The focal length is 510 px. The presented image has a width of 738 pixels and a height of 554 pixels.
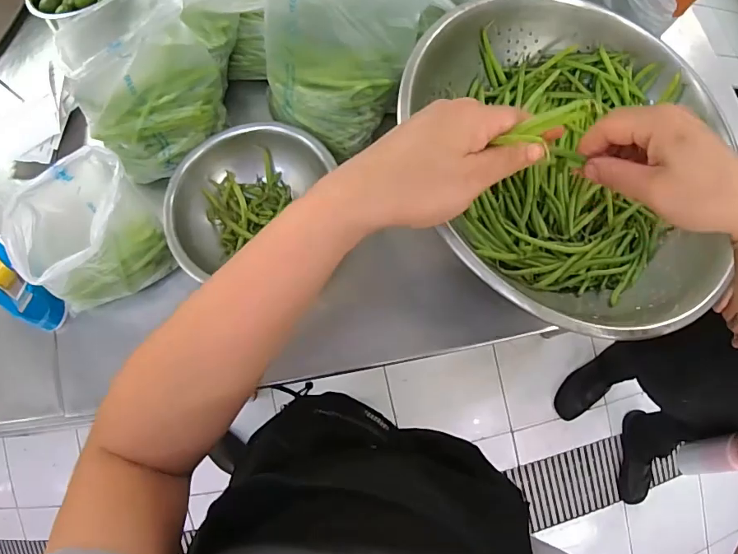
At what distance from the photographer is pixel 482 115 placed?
246 mm

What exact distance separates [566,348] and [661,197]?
1214 millimetres

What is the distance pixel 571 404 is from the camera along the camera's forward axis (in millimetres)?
1329

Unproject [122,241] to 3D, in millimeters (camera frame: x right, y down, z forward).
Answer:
(-205, -30, 384)

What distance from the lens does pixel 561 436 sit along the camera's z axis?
130.2 centimetres

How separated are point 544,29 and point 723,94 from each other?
366 mm

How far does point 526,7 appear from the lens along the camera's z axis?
41.4 cm

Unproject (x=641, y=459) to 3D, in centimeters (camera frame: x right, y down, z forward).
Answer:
(78.2, 53.6, 125.0)

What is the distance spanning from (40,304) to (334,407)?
1.003 ft

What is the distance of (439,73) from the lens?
0.421 m

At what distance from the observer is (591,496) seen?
4.481 ft

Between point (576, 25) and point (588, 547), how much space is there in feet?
4.652

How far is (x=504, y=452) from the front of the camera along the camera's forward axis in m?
1.312

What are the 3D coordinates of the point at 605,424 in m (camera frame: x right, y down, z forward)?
(0.685, 0.436, 1.323)

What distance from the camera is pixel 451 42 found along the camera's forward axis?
0.400 meters

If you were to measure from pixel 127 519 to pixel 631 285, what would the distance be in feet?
1.431

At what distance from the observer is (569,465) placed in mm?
1368
